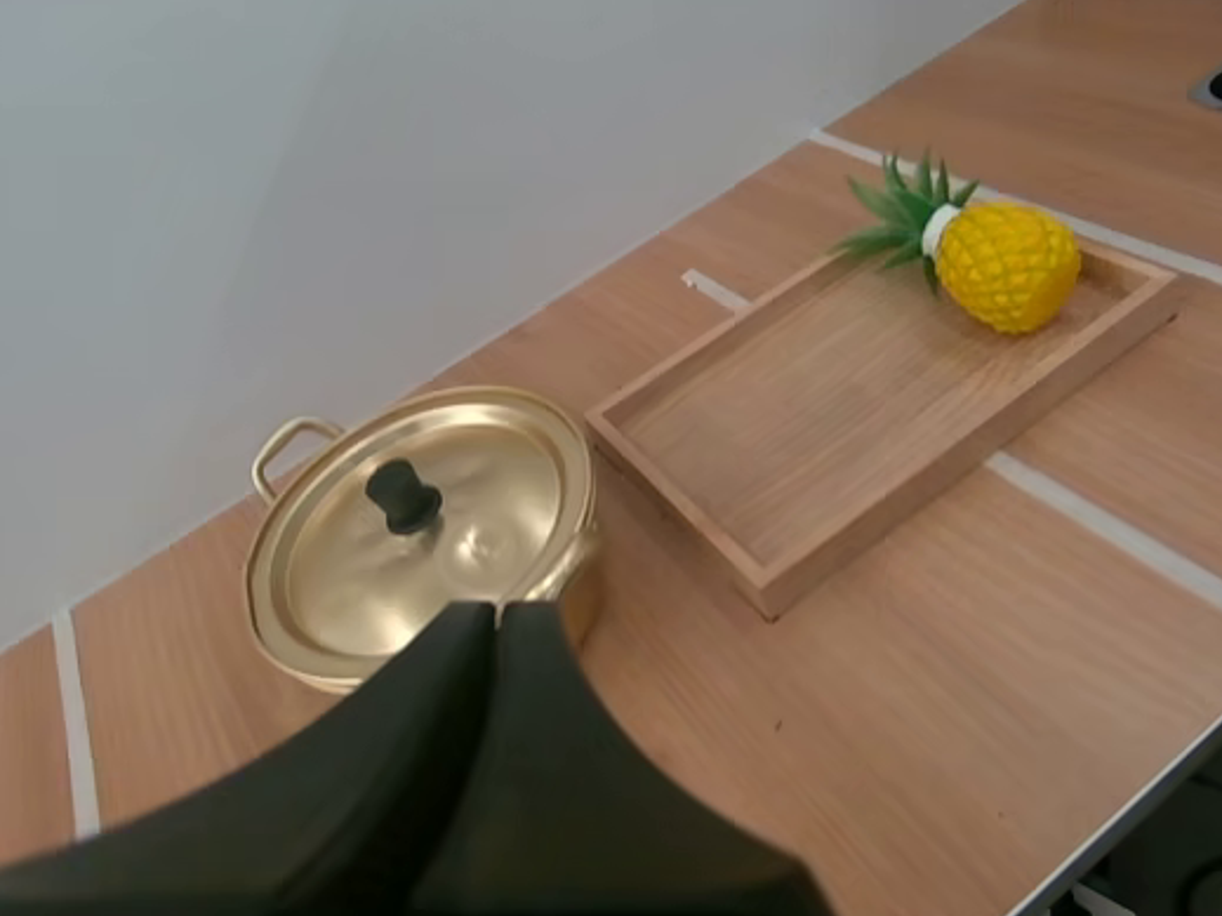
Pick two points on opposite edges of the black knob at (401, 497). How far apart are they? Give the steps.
Physical size ≈ 3.4 cm
Endpoints: (374, 470), (429, 525)
Size in the image = √((429 − 374)² + (525 − 470)²) = 78 px
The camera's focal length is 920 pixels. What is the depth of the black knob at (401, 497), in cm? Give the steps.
Distance from the camera = focal length × physical size ÷ size in the image = 920 × 3.4 ÷ 78 = 40.1 cm
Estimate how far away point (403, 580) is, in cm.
38.8
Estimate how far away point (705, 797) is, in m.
0.356
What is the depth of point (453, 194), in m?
0.566
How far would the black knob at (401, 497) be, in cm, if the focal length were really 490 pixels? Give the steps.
Distance from the camera = focal length × physical size ÷ size in the image = 490 × 3.4 ÷ 78 = 21.4 cm
